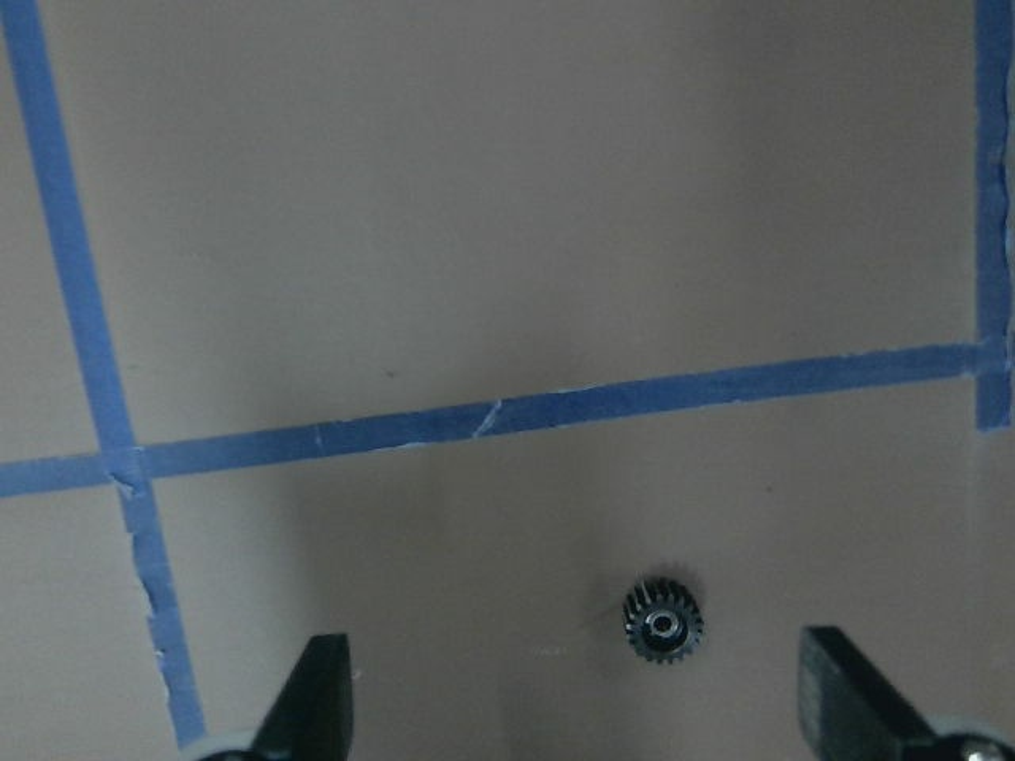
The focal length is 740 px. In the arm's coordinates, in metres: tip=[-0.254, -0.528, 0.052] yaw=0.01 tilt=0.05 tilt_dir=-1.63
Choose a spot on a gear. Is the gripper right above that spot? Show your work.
Gear: at (663, 625)
Going straight down, the gripper lands at: (556, 554)
Gap right in the image: about 0.030 m
Gap up in the image: about -0.020 m
Image right, in the arm's axes = (cos(yaw), sin(yaw)) = (cos(0.01), sin(0.01)) = (1.000, 0.010)
Image up, in the arm's axes = (-sin(yaw), cos(yaw)) = (-0.010, 1.000)
Move = gap right * image right + gap up * image up = 0.030 * (1.000, 0.010) + (-0.020) * (-0.010, 1.000) = (0.030, -0.020) m
Target = tip + move = (-0.254, -0.528) + (0.030, -0.020) = (-0.224, -0.548) m
Distance to move = sqrt(0.030^2 + (-0.020)^2) = 0.036 m
Lined up (within 0.02 m)? 0.036 >= 0.02, so no
